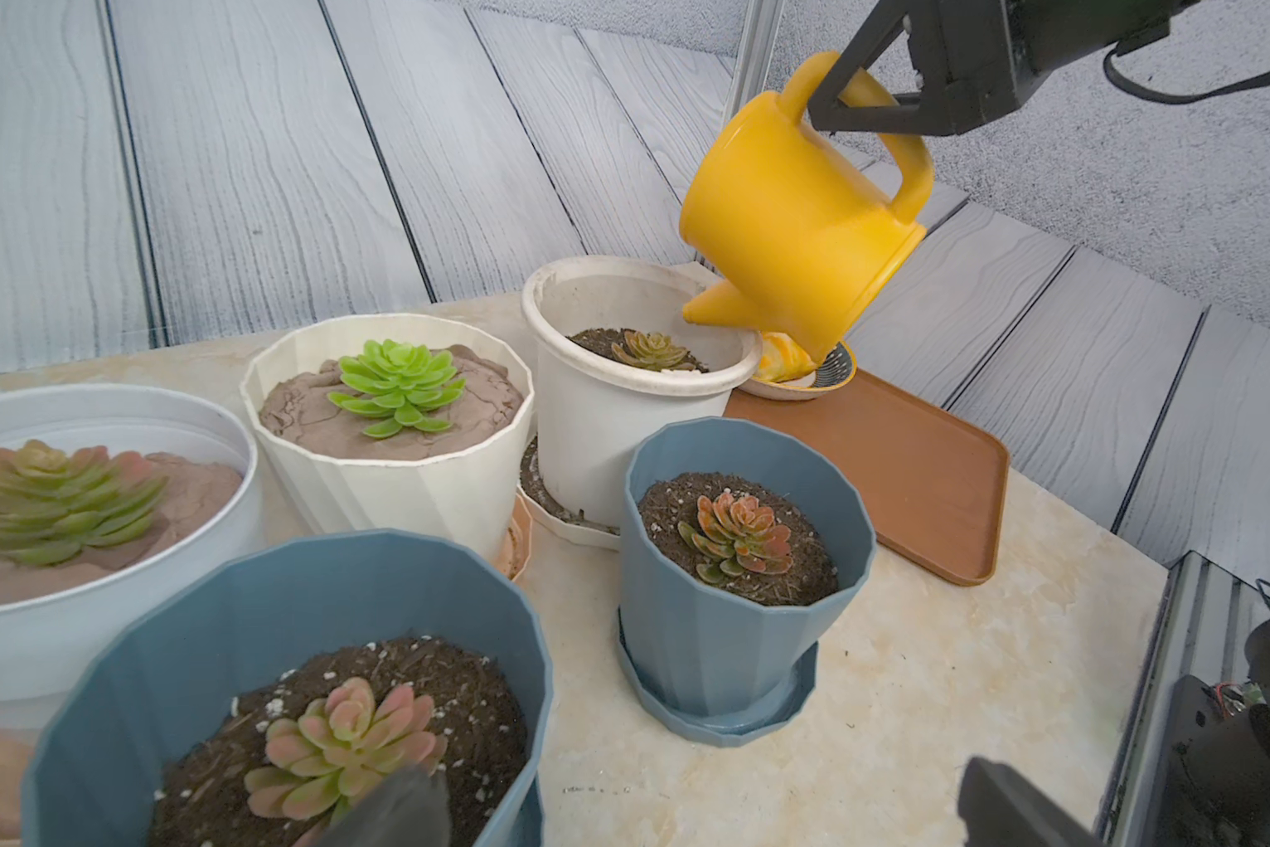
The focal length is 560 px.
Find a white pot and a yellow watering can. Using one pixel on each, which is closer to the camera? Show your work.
White pot: at (611, 419), depth ≈ 35.3 cm
Yellow watering can: at (802, 231), depth ≈ 30.4 cm
Comparison: 30.4 < 35.3
Answer: yellow watering can
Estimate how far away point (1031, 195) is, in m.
0.605
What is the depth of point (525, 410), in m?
0.299
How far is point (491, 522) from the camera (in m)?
0.314
